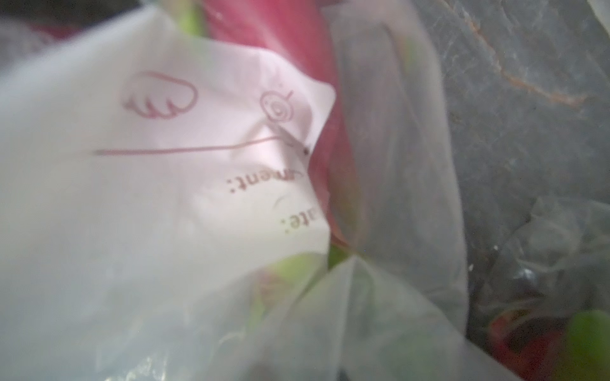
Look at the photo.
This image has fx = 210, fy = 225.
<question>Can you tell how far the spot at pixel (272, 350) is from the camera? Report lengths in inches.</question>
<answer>Around 3.1 inches.</answer>
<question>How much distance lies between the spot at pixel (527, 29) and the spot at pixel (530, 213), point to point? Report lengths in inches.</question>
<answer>approx 5.5 inches</answer>
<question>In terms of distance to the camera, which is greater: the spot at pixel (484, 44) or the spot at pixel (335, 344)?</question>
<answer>I'd go with the spot at pixel (484, 44).</answer>
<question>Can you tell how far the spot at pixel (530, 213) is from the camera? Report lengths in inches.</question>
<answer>6.2 inches or so.</answer>
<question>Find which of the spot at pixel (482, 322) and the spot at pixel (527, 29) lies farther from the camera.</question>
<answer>I'd go with the spot at pixel (527, 29).</answer>
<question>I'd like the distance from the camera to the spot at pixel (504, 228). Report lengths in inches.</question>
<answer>6.0 inches or so.</answer>
